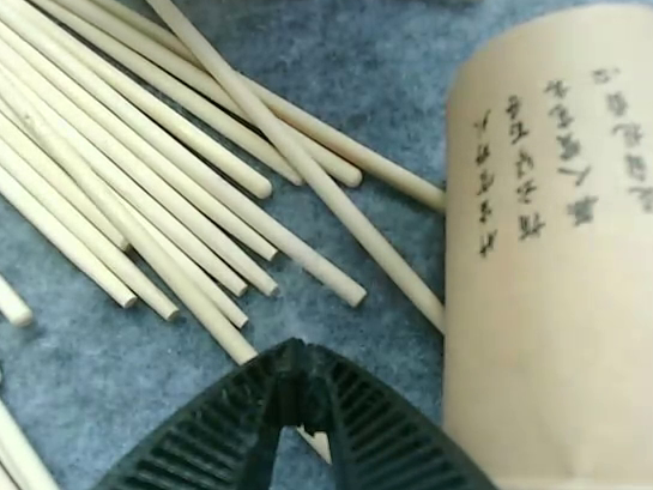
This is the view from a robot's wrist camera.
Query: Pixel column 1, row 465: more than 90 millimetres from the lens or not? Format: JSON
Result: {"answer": true}
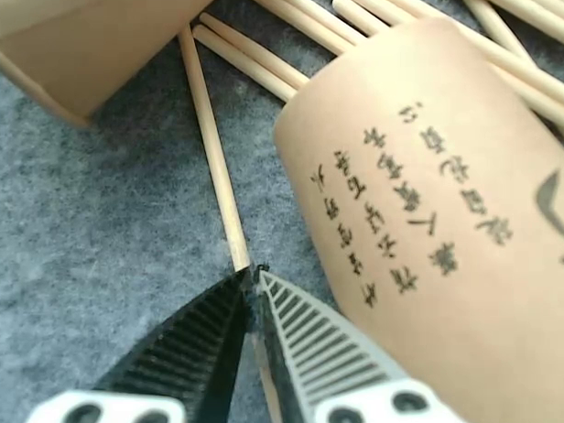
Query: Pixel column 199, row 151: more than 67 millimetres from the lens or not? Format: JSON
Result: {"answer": true}
